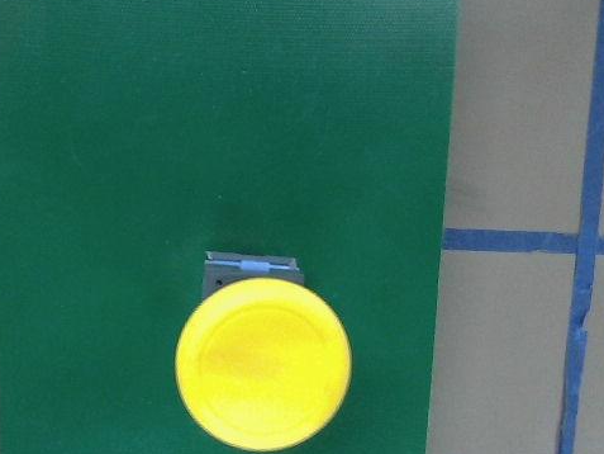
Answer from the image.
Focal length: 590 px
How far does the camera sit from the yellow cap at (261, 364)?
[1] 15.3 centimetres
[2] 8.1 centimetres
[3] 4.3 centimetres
[1] 15.3 centimetres
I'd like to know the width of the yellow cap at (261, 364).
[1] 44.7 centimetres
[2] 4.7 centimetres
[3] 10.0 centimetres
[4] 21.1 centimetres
[2] 4.7 centimetres
